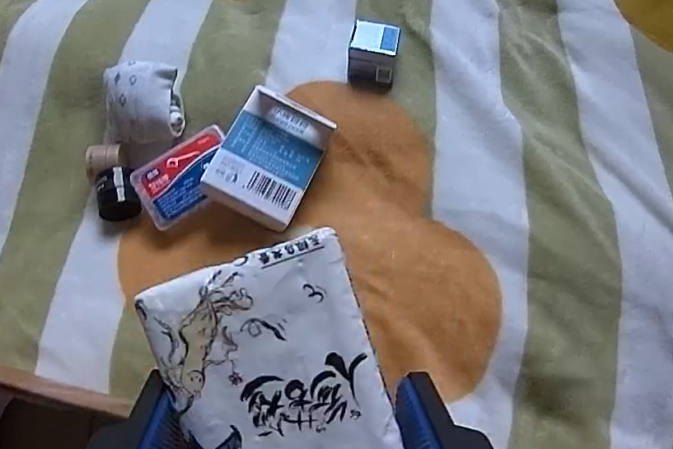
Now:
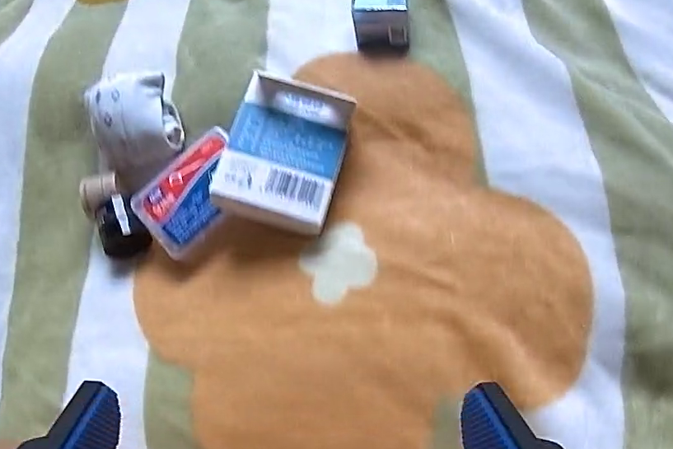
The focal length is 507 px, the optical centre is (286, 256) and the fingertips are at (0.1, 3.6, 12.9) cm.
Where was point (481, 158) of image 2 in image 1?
[431, 194]
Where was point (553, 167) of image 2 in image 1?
[489, 213]
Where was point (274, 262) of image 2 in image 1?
[242, 248]
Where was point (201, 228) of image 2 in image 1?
[186, 208]
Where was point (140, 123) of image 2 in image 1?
[150, 109]
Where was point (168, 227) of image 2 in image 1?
[158, 202]
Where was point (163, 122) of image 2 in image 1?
[170, 111]
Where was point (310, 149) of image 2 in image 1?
[290, 160]
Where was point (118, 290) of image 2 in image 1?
[104, 248]
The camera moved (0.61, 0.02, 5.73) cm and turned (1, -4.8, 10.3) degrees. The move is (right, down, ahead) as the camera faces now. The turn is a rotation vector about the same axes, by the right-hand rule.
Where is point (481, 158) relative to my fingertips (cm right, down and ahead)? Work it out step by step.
Match in image 1: (431, 194)
Lens distortion: too large to triangulate
Estimated depth ≈ 28.0 cm
Right of the camera ≈ 11.5 cm
Down from the camera ≈ -5.8 cm
From the fingertips = (right, down, depth) - fingertips = (11.5, -5.8, 28.0) - (0.1, 3.6, 12.9) = (11.4, -9.4, 15.1) cm
Between the fingers? no
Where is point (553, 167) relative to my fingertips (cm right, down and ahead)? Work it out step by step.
Match in image 1: (489, 213)
Lens distortion: too large to triangulate
Estimated depth ≈ 26.0 cm
Right of the camera ≈ 15.3 cm
Down from the camera ≈ -5.1 cm
From the fingertips = (right, down, depth) - fingertips = (15.3, -5.1, 26.0) - (0.1, 3.6, 12.9) = (15.2, -8.7, 13.1) cm
Between the fingers? no
